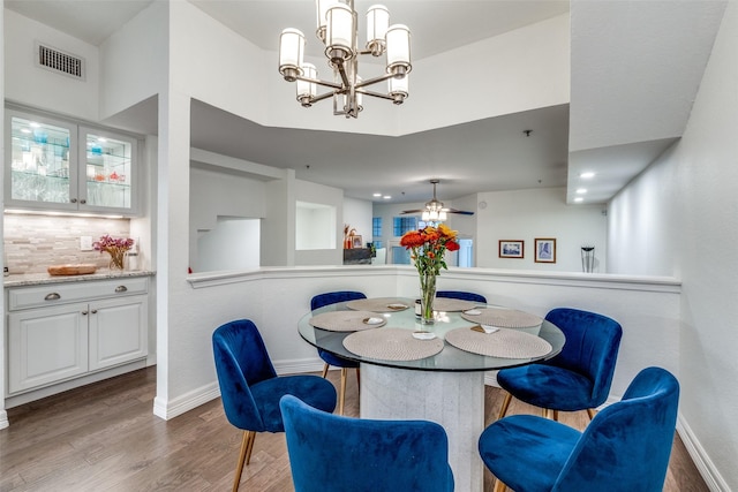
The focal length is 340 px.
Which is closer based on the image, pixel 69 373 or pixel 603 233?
pixel 69 373

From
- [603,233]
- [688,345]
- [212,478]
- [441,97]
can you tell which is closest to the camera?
[212,478]

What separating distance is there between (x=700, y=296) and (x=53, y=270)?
175 inches

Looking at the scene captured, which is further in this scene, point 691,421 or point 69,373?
point 69,373

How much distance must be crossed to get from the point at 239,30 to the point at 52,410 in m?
3.20

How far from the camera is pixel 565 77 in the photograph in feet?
8.27

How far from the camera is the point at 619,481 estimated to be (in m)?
0.93

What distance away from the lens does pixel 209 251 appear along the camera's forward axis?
5715 millimetres

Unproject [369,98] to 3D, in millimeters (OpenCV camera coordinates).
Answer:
(6, -1476, 3361)

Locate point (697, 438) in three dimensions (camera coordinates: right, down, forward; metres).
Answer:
(1.87, 1.09, 1.91)

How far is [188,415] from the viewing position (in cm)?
236

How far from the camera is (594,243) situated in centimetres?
654

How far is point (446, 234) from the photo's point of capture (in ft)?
5.81

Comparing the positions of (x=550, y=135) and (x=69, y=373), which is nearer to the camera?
(x=69, y=373)

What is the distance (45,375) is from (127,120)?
2.18m

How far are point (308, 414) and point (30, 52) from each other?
3686 mm

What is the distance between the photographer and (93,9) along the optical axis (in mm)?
2588

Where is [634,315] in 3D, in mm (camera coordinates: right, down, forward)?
(1835, 478, 2320)

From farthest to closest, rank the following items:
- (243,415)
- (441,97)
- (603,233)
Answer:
(603,233), (441,97), (243,415)

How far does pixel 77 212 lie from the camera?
9.65 ft

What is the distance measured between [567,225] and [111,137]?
7.32 meters

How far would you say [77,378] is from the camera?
109 inches

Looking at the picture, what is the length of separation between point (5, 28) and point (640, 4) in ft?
13.8
